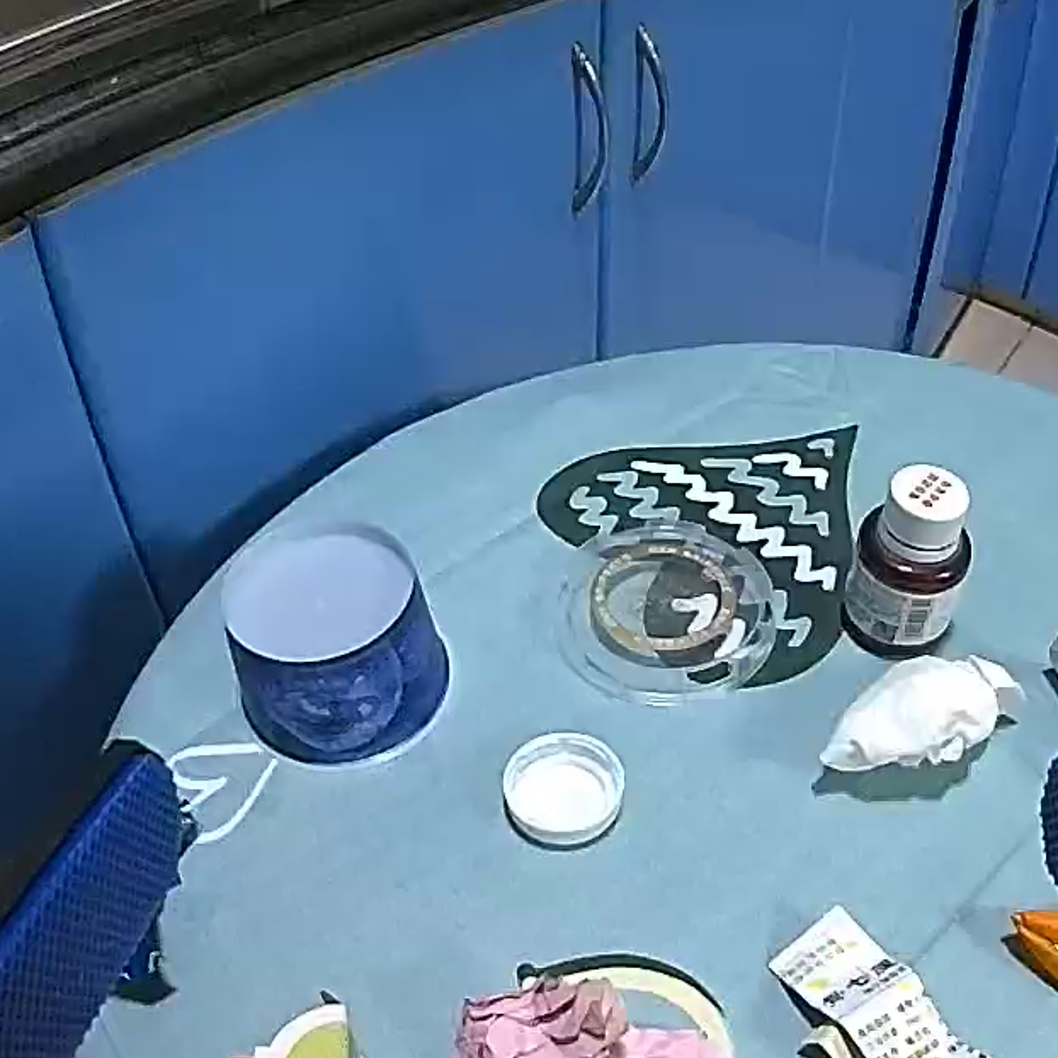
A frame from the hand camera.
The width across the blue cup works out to 3 inches.
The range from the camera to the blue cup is 13 inches.
